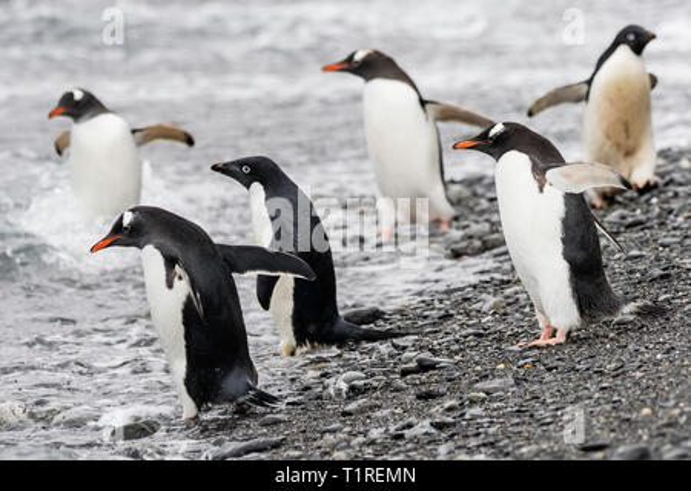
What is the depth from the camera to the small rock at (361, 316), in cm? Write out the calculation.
Edge pixels: (343, 318), (385, 313)
Real size parallel to the image plane ≈ 23.2 cm
Size in the image = √((385 − 343)² + (318 − 313)²) = 42 px
Focal length ≈ 2400 px
Distance from the camera = focal length × real size ÷ size in the image = 2400 × 23.2 ÷ 42 = 1325.7 cm
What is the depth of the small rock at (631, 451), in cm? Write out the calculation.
Edge pixels: (613, 453), (651, 452)
Real size parallel to the image plane ≈ 11.9 cm
Size in the image = √((651 − 613)² + (453 − 452)²) = 38 px
Distance from the camera = focal length × real size ÷ size in the image = 2400 × 11.9 ÷ 38 = 751.6 cm
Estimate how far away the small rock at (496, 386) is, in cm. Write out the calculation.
Edge pixels: (474, 390), (514, 381)
Real size parallel to the image plane ≈ 16.6 cm
Size in the image = √((514 − 474)² + (390 − 381)²) = 41 px
Distance from the camera = focal length × real size ÷ size in the image = 2400 × 16.6 ÷ 41 = 971.7 cm
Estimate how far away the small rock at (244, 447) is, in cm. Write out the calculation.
Edge pixels: (203, 455), (283, 442)
Real size parallel to the image plane ≈ 30.9 cm
Size in the image = √((283 − 203)² + (455 − 442)²) = 81 px
Distance from the camera = focal length × real size ÷ size in the image = 2400 × 30.9 ÷ 81 = 915.6 cm
